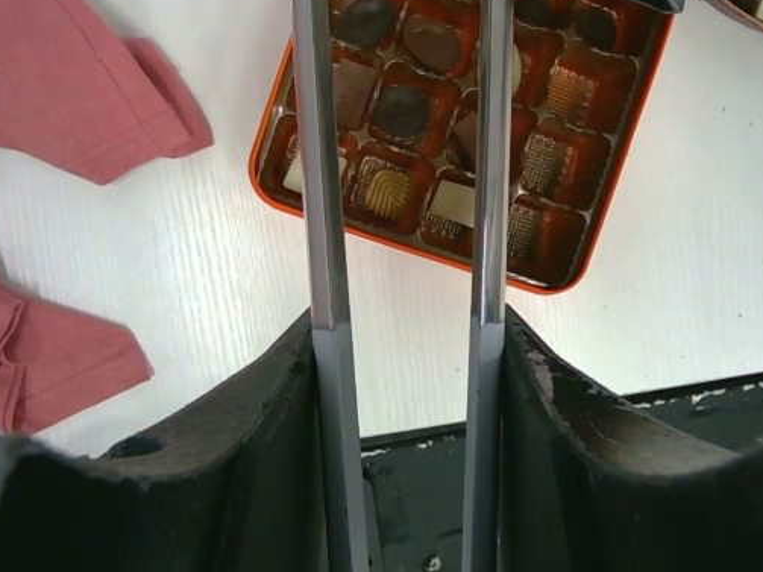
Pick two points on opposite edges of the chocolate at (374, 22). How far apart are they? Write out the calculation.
Physical size ≈ 2.7 cm
Edges: (343, 11), (392, 29)
Size in pixels = √((392 − 343)² + (29 − 11)²) = 52 px
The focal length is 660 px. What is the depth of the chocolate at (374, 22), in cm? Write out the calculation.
Distance from the camera = focal length × physical size / size in pixels = 660 × 2.7 / 52 = 34.3 cm
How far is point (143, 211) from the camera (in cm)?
37.1
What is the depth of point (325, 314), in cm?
11.2
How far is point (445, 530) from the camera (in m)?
0.40
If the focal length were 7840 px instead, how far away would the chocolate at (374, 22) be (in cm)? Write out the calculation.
Distance from the camera = focal length × physical size / size in pixels = 7840 × 2.7 / 52 = 407.1 cm
